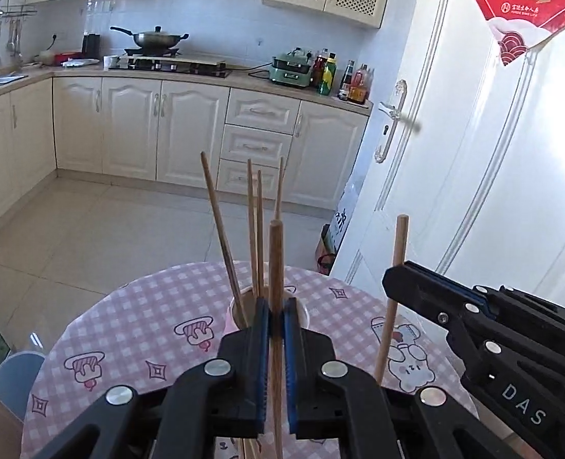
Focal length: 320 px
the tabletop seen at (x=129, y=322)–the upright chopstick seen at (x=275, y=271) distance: 0.325 metres
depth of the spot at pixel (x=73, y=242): 1.398 metres
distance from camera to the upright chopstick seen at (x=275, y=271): 0.131 metres
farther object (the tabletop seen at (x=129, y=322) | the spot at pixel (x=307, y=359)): the tabletop seen at (x=129, y=322)
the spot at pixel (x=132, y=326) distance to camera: 0.364 metres
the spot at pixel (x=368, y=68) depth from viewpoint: 1.822 metres
